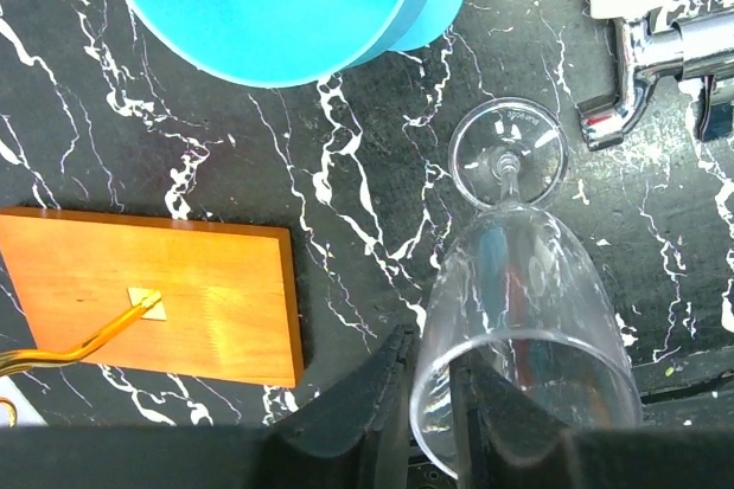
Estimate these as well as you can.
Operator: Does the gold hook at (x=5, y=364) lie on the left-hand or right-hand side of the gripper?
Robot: Left.
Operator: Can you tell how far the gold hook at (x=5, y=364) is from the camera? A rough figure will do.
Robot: About 26 centimeters.
